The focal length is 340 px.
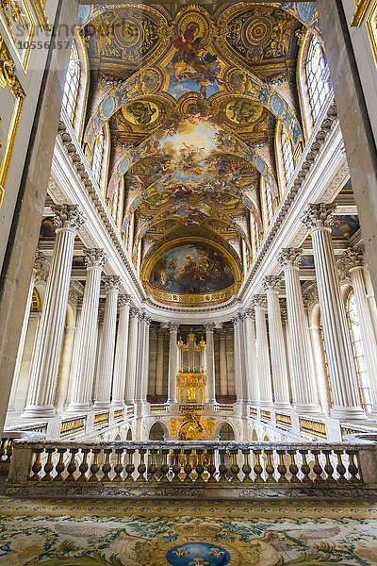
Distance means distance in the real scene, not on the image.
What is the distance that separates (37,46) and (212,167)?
50.1ft

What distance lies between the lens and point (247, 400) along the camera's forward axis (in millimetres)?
22609

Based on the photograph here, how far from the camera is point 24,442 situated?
16.9 ft

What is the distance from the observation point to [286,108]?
12531 mm

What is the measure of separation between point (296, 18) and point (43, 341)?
38.4 feet

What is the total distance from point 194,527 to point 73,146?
9.92 metres

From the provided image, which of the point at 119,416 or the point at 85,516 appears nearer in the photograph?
the point at 85,516

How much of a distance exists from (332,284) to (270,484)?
650cm

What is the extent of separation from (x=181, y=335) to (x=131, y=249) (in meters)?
10.6

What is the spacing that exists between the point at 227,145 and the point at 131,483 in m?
15.5

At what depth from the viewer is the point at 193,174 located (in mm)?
19219

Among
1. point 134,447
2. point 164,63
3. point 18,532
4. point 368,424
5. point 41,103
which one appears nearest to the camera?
point 18,532

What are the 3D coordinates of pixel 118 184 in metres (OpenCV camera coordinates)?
(-3.52, -4.94, 17.03)

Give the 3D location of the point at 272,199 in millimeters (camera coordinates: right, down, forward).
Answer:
(3977, -3933, 16000)

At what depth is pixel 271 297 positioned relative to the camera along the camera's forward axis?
55.3ft

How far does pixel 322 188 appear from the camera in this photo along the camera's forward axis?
10477mm

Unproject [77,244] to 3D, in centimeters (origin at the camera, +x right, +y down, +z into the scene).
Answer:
(-489, -169, 1499)

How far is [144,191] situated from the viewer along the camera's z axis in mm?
19406

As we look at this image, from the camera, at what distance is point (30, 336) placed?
17141mm

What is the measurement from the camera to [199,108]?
587 inches

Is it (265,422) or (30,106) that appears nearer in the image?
(30,106)

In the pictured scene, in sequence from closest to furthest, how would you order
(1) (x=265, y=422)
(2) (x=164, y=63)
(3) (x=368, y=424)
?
1. (3) (x=368, y=424)
2. (2) (x=164, y=63)
3. (1) (x=265, y=422)
